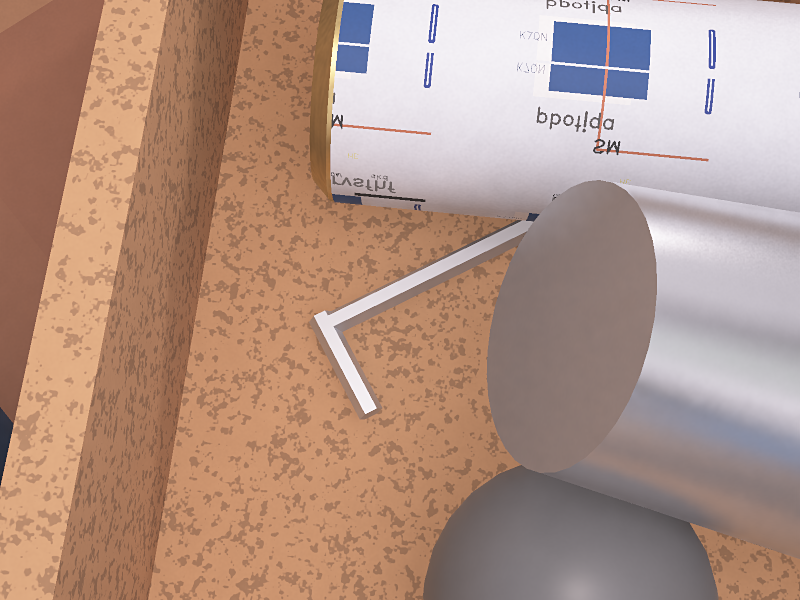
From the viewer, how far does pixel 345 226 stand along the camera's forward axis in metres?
0.285

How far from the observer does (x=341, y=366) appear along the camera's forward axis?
26.9cm

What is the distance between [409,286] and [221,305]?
4.5 centimetres

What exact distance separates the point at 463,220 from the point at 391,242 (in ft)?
0.061

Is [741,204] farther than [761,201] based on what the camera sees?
No

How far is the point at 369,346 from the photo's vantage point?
275 millimetres

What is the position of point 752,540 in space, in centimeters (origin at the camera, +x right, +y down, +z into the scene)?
(6.3, 4.3, 20.8)

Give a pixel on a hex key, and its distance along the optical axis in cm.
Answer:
(393, 296), 27.4 cm

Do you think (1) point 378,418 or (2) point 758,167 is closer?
(2) point 758,167

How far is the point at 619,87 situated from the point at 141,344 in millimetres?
108

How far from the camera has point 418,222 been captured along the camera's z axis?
0.286 meters

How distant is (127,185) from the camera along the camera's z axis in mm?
210

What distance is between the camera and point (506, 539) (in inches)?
8.29

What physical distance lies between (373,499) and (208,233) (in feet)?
0.248

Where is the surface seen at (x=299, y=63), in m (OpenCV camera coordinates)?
(-0.026, -0.061, 0.300)

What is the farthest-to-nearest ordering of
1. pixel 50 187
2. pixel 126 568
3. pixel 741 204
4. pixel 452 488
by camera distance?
pixel 50 187 → pixel 452 488 → pixel 126 568 → pixel 741 204

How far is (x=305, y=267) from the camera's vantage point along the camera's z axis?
28.2 cm

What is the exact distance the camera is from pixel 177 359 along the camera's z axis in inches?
10.32
